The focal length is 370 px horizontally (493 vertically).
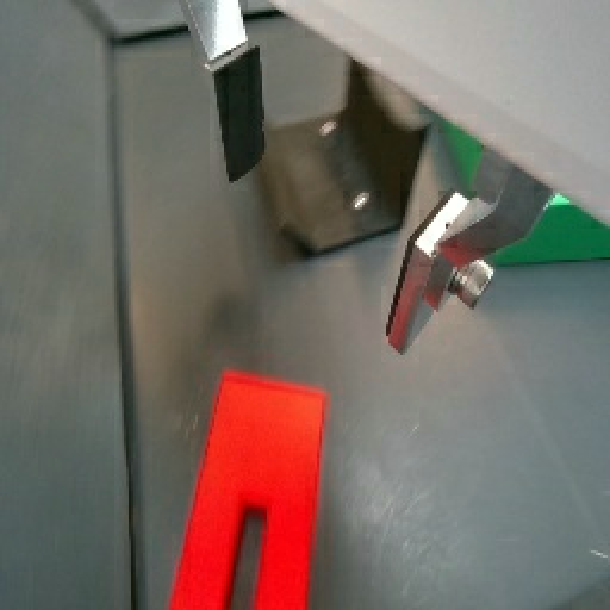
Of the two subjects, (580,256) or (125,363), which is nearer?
(125,363)

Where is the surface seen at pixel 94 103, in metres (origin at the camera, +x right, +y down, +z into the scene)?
(-0.192, -0.143, 0.347)

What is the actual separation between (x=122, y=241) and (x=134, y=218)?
2.0 cm

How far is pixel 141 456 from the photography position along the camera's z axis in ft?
0.737

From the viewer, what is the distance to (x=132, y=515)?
210 mm

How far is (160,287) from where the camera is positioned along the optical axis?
10.98 inches

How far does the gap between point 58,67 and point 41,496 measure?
29.4 centimetres

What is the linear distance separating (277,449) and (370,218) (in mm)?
164

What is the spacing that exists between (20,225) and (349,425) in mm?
229

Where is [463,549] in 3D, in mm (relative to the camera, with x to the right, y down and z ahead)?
(92, 102, 204)

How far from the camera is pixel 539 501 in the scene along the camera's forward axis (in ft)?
0.705

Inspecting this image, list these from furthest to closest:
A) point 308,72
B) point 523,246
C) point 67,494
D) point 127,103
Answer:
point 308,72 > point 127,103 > point 523,246 > point 67,494

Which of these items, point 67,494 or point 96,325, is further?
point 96,325

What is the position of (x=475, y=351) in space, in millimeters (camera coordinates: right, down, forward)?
(123, 24, 258)

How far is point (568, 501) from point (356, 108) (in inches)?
10.58

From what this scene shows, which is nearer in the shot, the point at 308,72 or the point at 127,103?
the point at 127,103

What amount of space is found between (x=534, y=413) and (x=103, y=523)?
0.260m

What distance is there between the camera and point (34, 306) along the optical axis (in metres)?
0.216

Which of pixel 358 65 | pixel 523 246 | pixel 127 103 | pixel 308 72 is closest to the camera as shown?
pixel 523 246

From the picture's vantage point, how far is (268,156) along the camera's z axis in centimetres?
29.5

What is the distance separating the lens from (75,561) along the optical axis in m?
0.174

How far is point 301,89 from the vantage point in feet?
1.274

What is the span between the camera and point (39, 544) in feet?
0.549
